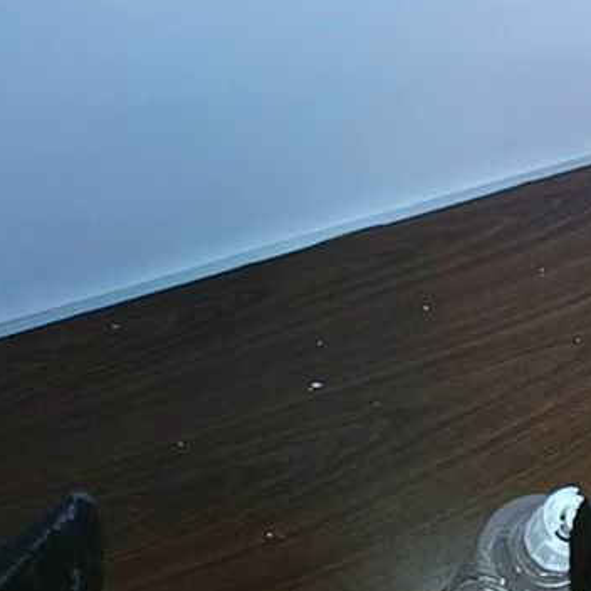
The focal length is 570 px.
### Pushing the white cap @ (548, 528) leftward: does that bring it nearer the image centre?
yes

### If the next step is grabbing the bottle @ (511, 583), which way, left or right in the camera image, should the gripper head?
right

### Drag the bottle @ (511, 583) horizontally toward the nearest side edge of the frame. Which of its sides is at the back, right or left?
left

